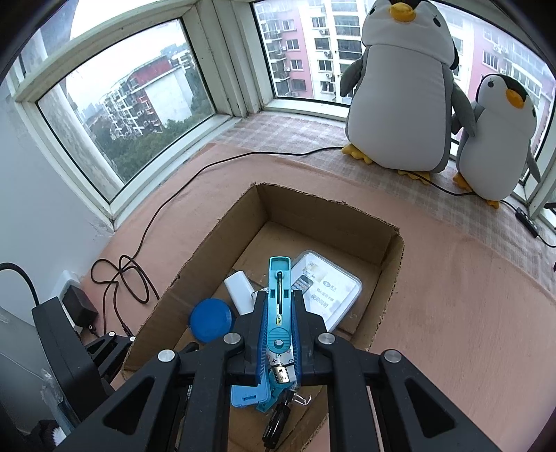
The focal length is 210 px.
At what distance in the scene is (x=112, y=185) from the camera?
34.8 cm

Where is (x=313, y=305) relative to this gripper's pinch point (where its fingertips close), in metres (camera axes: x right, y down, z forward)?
(0.028, 0.018, 0.046)

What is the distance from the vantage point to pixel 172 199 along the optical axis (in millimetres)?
354

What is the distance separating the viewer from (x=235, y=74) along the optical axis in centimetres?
39.5

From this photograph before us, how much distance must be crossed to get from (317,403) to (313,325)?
12.1 centimetres

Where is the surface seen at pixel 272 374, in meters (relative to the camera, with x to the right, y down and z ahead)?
(-0.005, 0.108, 0.151)

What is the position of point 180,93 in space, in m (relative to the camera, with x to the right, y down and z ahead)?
(-0.232, -0.349, 0.378)

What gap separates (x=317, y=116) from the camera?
0.422 metres

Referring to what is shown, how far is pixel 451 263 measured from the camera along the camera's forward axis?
0.199m

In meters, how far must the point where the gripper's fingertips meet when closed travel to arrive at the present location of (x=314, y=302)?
0.058

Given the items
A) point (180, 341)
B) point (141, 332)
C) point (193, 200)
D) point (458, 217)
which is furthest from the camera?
point (193, 200)

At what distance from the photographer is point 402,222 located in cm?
24.4

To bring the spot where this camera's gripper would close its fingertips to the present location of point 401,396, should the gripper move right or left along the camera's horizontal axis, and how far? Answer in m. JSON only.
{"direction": "right", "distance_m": 0.036}

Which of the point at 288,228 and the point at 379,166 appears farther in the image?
the point at 379,166

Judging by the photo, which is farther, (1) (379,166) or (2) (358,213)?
(1) (379,166)

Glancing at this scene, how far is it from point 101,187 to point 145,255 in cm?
21.3

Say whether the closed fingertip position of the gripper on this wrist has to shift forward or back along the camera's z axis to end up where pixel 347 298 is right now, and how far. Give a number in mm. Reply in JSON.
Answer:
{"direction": "forward", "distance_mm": 45}

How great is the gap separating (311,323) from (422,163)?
30.0cm

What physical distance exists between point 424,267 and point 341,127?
0.322 m

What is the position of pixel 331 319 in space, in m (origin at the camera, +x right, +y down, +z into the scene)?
(0.043, 0.064, 0.165)

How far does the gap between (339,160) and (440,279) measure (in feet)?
0.781

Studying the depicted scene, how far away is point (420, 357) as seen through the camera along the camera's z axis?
0.157m

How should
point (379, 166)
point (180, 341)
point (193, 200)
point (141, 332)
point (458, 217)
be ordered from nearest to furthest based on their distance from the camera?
point (141, 332)
point (180, 341)
point (458, 217)
point (379, 166)
point (193, 200)

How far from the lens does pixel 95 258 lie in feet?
1.034

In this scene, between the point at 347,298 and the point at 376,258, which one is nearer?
the point at 347,298

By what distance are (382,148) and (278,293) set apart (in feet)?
0.906

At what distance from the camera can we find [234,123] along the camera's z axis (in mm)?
481
